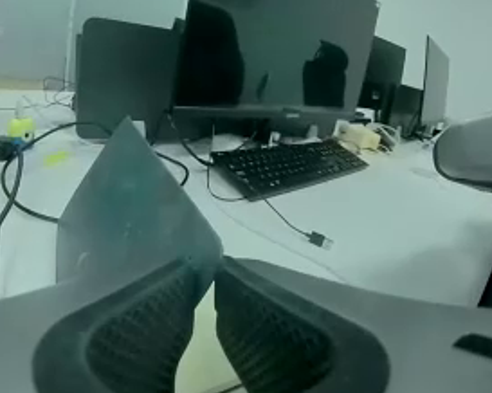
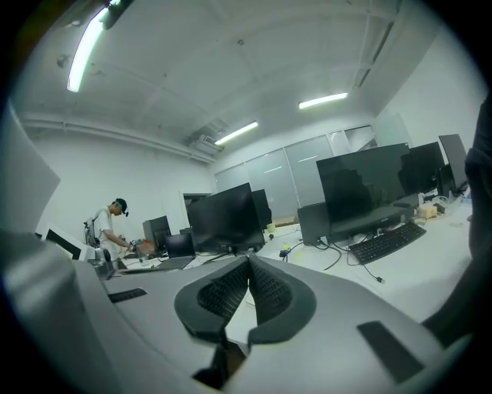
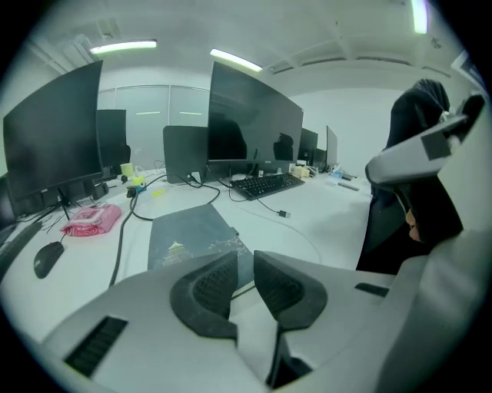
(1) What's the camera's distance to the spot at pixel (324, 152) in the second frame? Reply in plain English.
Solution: It's about 2.7 metres away.
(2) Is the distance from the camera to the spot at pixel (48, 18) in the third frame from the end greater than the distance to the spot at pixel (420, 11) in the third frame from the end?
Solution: No
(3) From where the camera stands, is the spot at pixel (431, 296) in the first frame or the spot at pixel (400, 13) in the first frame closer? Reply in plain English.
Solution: The spot at pixel (431, 296) in the first frame is in front.
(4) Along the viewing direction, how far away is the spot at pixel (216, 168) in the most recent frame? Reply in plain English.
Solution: Estimated at 0.5 metres.
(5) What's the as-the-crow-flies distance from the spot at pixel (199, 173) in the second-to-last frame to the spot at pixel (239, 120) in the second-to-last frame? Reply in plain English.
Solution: Roughly 2.2 metres.
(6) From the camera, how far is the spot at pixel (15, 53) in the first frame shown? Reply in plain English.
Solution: 1.9 metres from the camera.
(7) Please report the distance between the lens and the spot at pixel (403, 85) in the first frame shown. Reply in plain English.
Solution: About 1.2 metres.
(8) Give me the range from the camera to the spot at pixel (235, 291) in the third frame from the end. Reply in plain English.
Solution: Roughly 0.1 metres.
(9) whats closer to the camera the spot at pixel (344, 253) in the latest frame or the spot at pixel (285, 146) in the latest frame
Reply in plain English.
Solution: Should be the spot at pixel (344, 253) in the latest frame.
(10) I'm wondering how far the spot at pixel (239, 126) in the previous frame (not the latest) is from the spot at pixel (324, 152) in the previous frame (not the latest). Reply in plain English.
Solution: 2.8 metres
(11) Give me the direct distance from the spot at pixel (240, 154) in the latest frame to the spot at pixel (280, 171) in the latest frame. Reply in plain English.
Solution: Roughly 0.5 metres.
